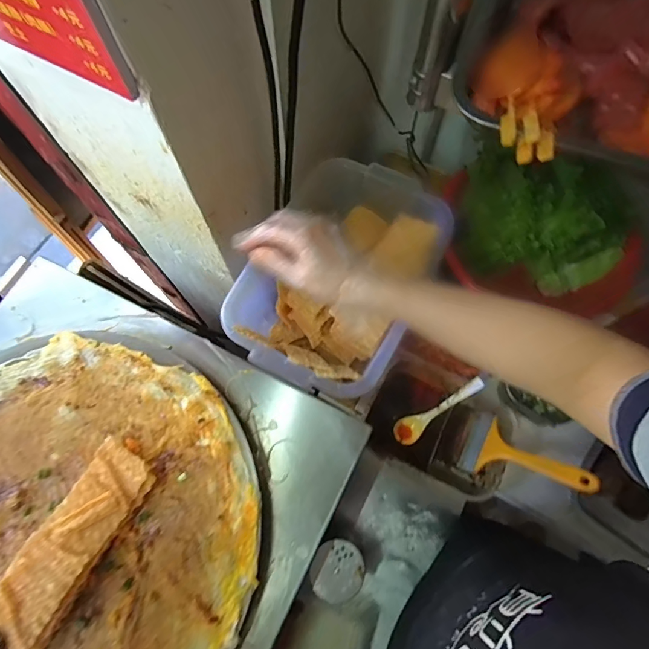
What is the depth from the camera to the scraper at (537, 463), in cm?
54.0
